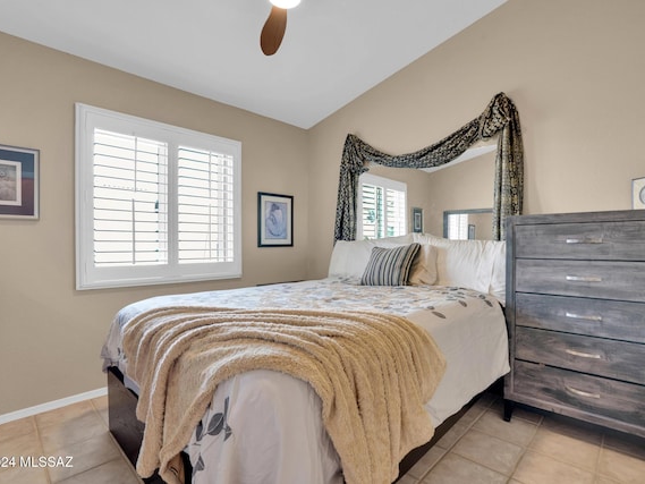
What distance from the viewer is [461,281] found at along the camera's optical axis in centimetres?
242

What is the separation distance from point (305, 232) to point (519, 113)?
246cm

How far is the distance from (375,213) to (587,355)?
2073mm

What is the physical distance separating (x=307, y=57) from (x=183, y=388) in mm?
2668

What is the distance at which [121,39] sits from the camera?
2.44m

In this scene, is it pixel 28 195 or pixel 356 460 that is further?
pixel 28 195

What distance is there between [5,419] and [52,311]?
0.70m

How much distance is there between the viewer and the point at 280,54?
2.80 meters

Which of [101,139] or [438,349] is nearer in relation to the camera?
[438,349]

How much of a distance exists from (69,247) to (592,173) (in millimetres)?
3599

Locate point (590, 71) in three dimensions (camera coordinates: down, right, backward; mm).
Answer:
(-1106, 1743, -2180)

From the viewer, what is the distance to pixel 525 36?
2.46m

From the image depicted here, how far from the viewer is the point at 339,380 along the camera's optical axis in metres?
1.02

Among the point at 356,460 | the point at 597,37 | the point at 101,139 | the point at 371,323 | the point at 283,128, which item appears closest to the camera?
the point at 356,460

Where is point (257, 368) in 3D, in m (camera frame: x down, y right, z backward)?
(0.35, -0.18, -0.96)

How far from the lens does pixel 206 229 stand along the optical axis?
3.22 meters

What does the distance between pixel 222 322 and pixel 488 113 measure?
2.41 meters

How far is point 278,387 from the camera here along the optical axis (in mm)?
923

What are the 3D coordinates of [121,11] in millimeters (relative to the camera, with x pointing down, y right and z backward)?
(-1442, -1254, -2225)

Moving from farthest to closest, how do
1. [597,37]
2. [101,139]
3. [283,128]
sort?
[283,128], [101,139], [597,37]

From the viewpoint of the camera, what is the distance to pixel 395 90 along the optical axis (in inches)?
130

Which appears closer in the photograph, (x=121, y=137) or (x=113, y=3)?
(x=113, y=3)

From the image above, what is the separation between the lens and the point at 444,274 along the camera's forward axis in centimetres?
254
